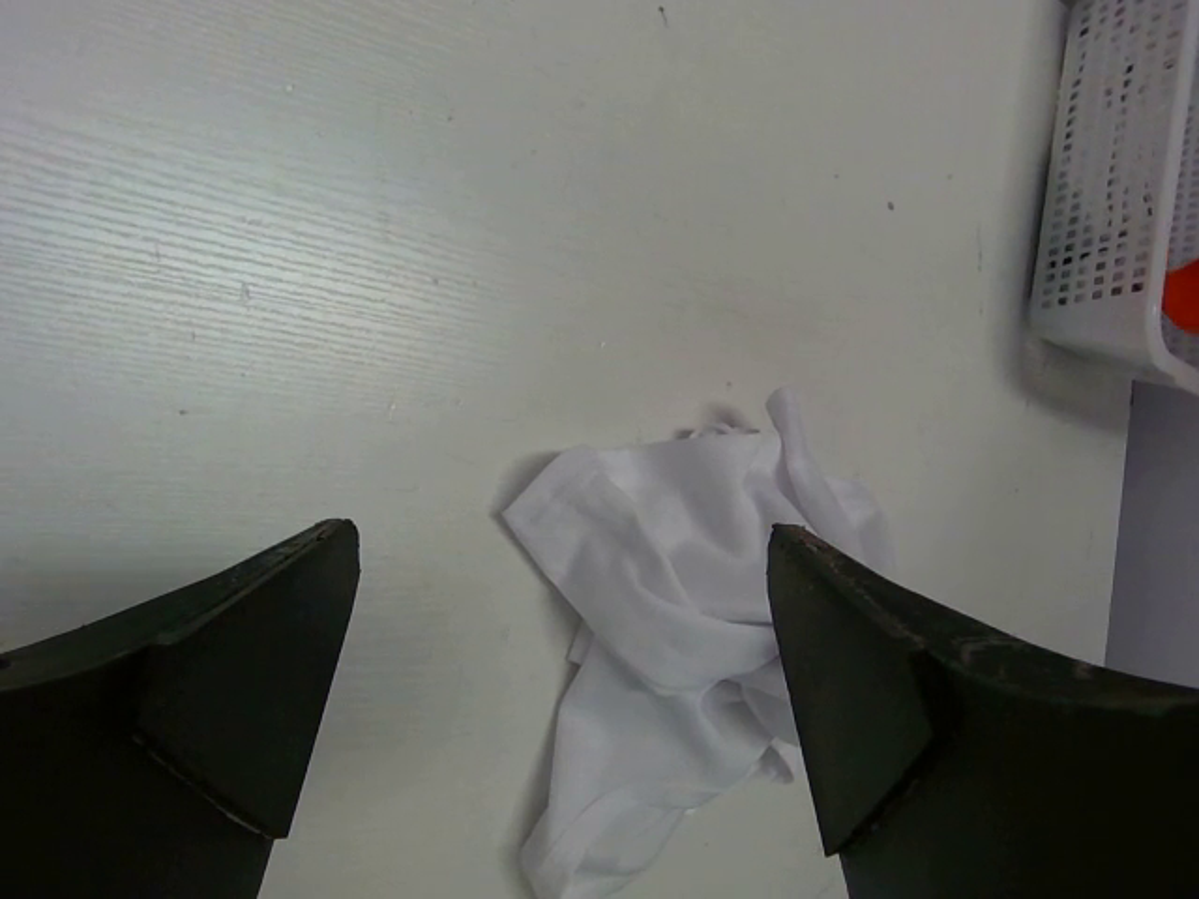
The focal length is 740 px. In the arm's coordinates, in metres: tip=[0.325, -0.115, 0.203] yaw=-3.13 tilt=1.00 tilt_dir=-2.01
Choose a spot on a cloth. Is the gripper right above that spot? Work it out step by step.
Cloth: pixel (651, 534)
Where the gripper would land: (321, 488)
Gap right in the image ≈ 0.132 m
Gap up in the image ≈ -0.023 m
Image right, in the arm's axes = (cos(yaw), sin(yaw)) = (cos(-3.13), sin(-3.13)) = (-1.000, -0.012)
Image up, in the arm's axes = (-sin(yaw), cos(yaw)) = (0.012, -1.000)
Move = gap right × image right + gap up × image up = 0.132 × (-1.000, -0.012) + (-0.023) × (0.012, -1.000) = (-0.132, 0.021) m
Goal = tip + move = (0.325, -0.115) + (-0.132, 0.021) = (0.193, -0.094) m
Distance to move = √((-0.132)² + 0.021²) = 0.134 m
Lined up (within 0.02 m)? 0.134 ≥ 0.02, so no
